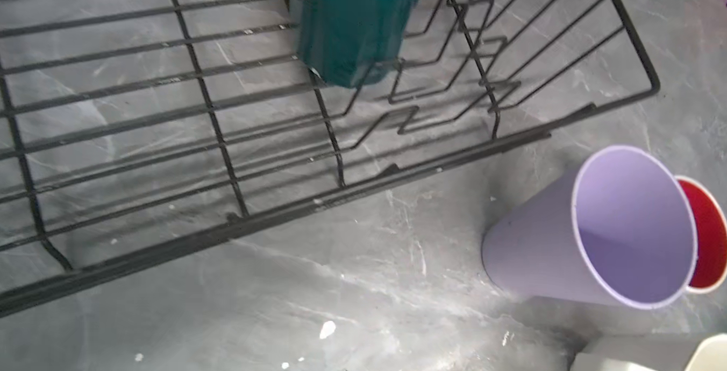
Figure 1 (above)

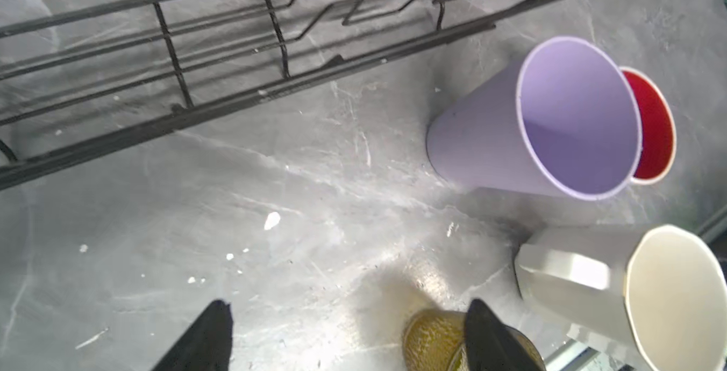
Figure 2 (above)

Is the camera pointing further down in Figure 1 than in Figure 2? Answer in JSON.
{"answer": "no"}

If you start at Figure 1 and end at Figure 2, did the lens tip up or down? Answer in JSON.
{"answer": "down"}

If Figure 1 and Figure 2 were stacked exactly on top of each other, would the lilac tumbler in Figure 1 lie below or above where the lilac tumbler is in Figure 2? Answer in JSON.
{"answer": "below"}

